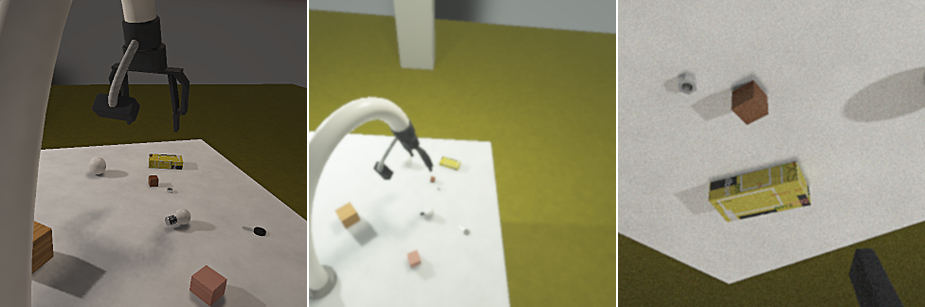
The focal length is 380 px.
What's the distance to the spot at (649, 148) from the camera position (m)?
0.330 meters
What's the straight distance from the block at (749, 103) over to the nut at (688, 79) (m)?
0.047 meters
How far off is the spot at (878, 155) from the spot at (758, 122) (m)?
0.113 meters
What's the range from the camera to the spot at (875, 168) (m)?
0.364 meters
